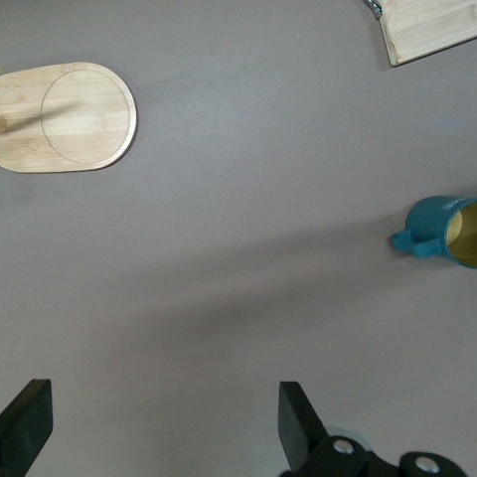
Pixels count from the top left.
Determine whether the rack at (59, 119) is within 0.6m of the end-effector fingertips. yes
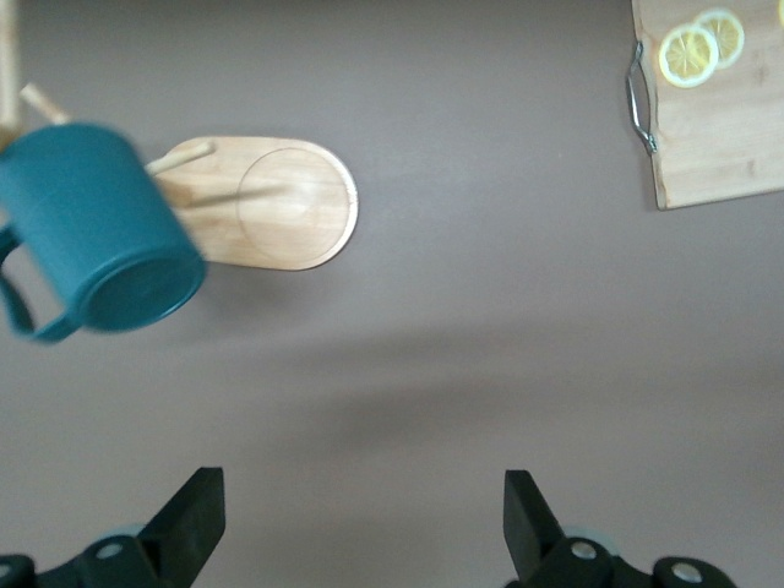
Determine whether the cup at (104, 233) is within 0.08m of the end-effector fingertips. no
